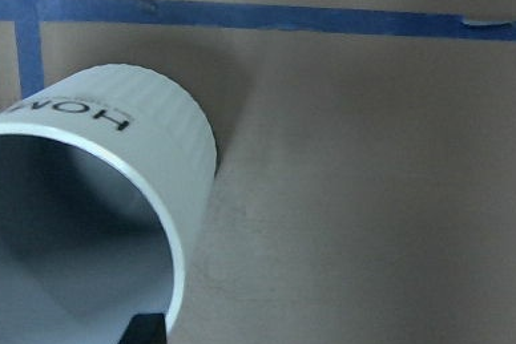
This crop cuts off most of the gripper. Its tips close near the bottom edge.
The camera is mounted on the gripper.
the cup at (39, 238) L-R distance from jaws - 11.6 cm left
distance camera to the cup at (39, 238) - 24.1 cm
